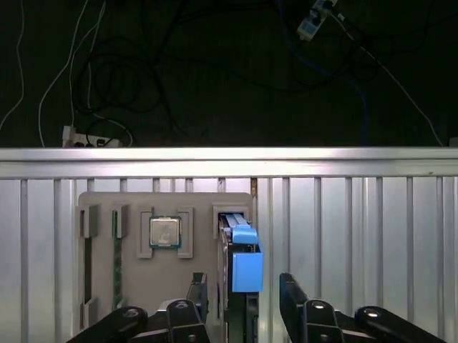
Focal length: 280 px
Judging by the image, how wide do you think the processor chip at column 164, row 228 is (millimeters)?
I'd put it at 35 mm.
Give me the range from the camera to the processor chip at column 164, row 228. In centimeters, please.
It's roughly 32.4 cm from the lens.
